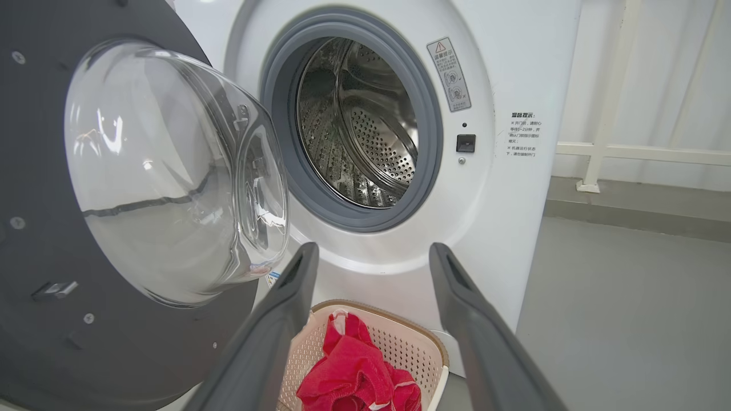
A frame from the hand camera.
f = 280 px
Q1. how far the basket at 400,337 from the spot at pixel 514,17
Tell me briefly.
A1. Close to 20.5 in.

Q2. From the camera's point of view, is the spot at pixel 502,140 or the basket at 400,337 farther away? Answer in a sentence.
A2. The basket at 400,337 lies farther out.

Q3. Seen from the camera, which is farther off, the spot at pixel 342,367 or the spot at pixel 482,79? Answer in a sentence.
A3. The spot at pixel 342,367 is deeper.

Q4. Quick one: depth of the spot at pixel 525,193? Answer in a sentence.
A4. I'd estimate 13.1 in.

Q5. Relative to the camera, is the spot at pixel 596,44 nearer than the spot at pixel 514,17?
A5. no

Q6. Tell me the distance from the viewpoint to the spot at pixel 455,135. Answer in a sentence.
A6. It's about 14.2 in away.

